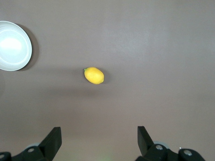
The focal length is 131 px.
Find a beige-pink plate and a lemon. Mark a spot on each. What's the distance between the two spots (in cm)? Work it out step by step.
Beige-pink plate: at (14, 45), depth ≈ 54.9 cm
Lemon: at (93, 75), depth ≈ 52.4 cm
Difference in the image plane ≈ 36.8 cm
Depth difference = 54.9 - 52.4 = 2.5 cm
Total distance = √(difference in the image plane² + depth difference²) = √(36.8² + 2.5²) = 36.9 cm
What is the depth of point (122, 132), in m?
0.641
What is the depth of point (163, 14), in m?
0.529
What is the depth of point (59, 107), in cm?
61.4
